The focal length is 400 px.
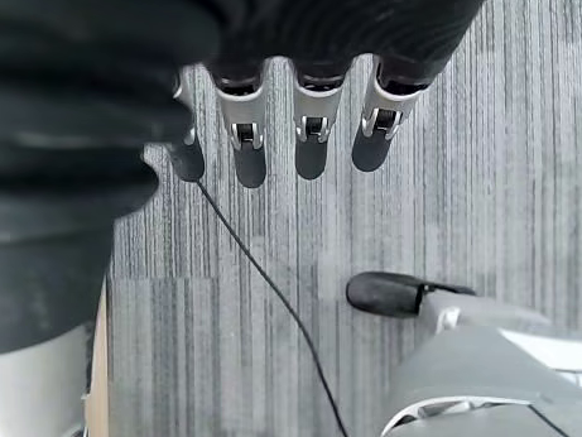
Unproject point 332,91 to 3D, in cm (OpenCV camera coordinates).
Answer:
(1.4, -4.5, 15.2)

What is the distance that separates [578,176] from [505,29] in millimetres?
244

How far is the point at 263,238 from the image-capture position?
2.177 ft

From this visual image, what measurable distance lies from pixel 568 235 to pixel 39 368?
0.74m

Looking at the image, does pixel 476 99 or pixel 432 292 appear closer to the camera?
pixel 432 292

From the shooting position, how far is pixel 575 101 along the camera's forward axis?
2.178 ft

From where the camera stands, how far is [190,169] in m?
0.21

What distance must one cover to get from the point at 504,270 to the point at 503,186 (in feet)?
0.42

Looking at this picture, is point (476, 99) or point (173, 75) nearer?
point (173, 75)

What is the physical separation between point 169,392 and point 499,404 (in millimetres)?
603

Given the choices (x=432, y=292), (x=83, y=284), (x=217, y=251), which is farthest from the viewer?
(x=217, y=251)

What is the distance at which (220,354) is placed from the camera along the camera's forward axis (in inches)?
25.49

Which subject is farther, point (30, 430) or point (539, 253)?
point (539, 253)

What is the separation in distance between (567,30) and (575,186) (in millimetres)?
230

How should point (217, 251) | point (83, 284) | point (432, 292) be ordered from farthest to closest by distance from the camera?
point (217, 251), point (432, 292), point (83, 284)

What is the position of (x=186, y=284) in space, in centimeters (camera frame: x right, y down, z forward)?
(-18.2, 11.5, 66.3)

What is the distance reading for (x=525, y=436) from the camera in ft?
0.46

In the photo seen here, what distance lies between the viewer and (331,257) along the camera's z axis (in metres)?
0.65

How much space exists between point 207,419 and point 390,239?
1.414 feet

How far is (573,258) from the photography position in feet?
2.10

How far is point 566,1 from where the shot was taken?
680mm

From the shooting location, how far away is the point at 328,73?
0.419 feet

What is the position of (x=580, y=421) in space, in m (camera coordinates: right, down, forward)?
(0.102, 0.073, 0.148)
